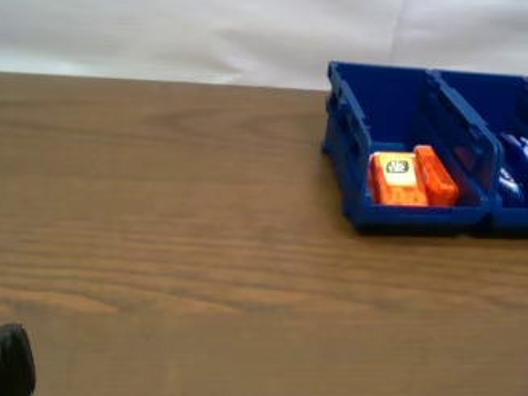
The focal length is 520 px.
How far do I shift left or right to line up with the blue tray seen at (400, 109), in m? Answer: The lateral offset of the blue tray seen at (400, 109) from the gripper fingertips is 0.097 m right.
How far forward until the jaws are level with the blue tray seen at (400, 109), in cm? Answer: Moving straight along its axis, the tool tip reaches the level of the blue tray seen at (400, 109) after 41.3 cm.
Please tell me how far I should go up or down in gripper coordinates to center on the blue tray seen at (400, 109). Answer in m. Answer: The gripper's vertical error to the blue tray seen at (400, 109), expressed in its own frame, is 0.100 m down.
